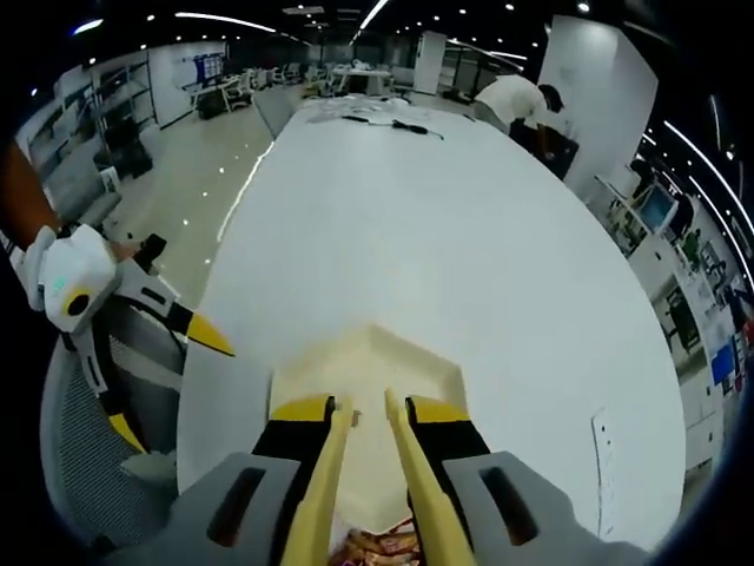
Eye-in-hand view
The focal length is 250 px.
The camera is 0.277 metres above the table.
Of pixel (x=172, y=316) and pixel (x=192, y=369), pixel (x=172, y=316) is higher.
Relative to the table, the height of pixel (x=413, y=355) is 0.024 metres.
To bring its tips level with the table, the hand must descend 0.143 metres.
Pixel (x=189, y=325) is 0.120 metres above the table.
